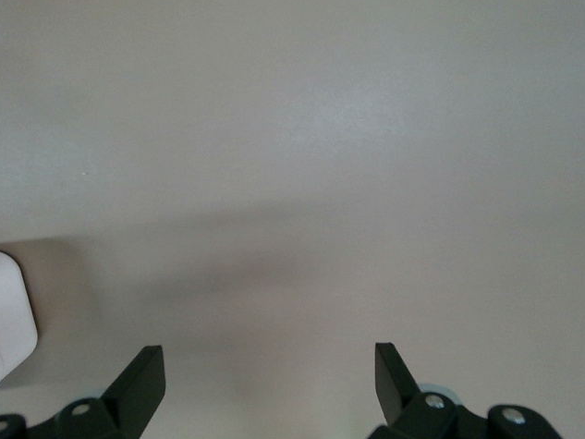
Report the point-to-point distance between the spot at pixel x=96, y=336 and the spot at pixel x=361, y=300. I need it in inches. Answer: Around 18.1 inches.
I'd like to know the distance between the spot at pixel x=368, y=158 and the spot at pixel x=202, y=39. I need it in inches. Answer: Around 12.0 inches.
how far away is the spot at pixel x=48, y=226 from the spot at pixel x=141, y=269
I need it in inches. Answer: Around 6.5 inches.
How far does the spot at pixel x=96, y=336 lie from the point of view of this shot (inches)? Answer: Around 24.1 inches.
